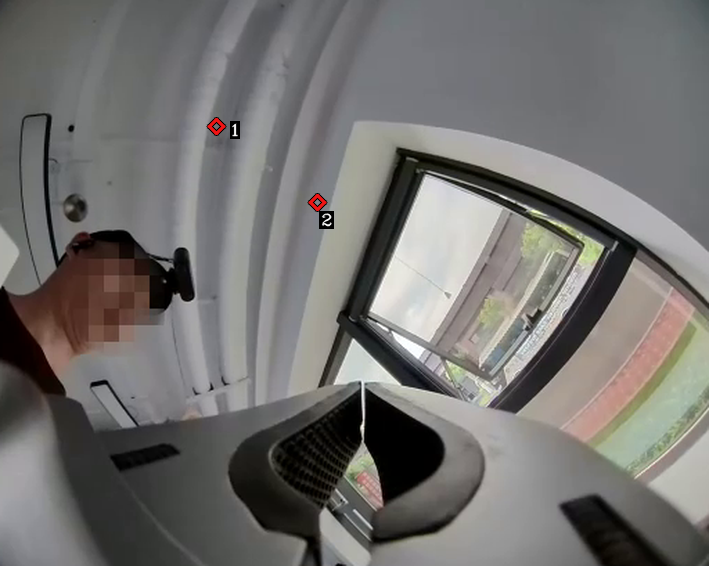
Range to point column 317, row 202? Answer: around 78.7 centimetres
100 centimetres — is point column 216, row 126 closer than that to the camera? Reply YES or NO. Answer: YES
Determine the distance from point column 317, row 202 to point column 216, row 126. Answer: around 46.6 centimetres
